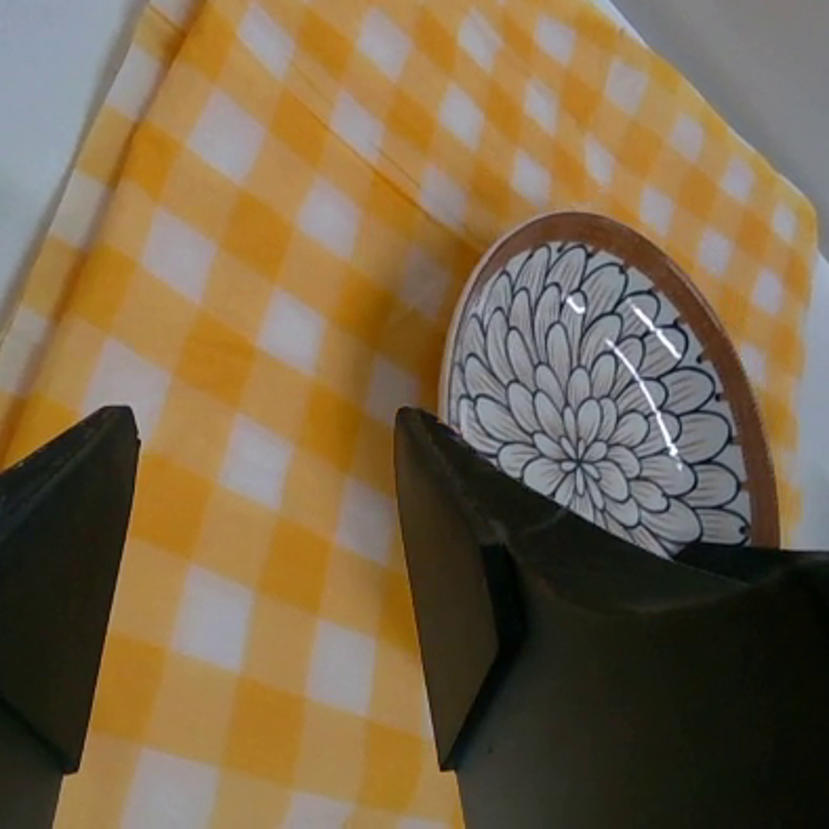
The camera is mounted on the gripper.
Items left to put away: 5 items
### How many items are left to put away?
5 items

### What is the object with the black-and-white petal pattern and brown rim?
A bowl or dish

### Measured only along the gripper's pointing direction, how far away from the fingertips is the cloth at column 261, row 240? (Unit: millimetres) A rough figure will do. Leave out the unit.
127

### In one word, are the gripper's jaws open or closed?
Open

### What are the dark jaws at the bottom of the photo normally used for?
They are used for gripping and picking up objects.

